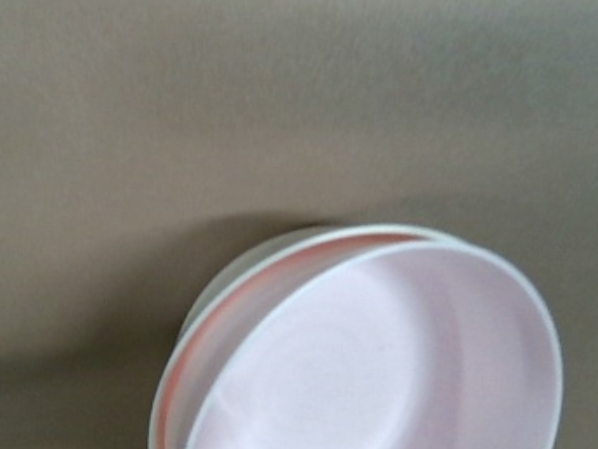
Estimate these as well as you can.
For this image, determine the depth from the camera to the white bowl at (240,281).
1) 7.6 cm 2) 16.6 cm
2
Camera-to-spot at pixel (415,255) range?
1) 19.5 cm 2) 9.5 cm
1
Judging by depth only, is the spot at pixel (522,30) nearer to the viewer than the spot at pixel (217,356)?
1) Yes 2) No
2
